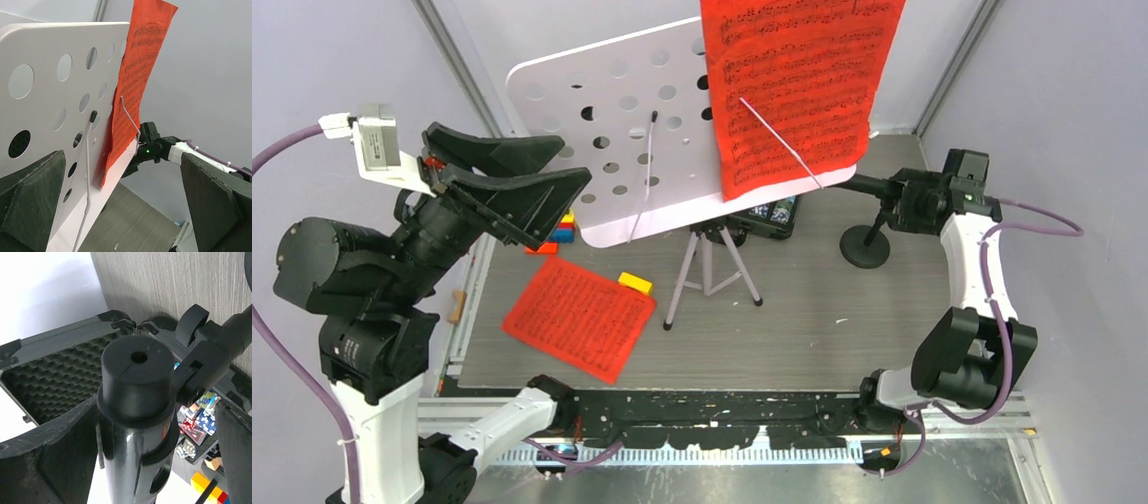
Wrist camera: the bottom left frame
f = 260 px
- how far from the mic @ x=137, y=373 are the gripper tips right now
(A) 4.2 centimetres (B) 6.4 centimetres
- B
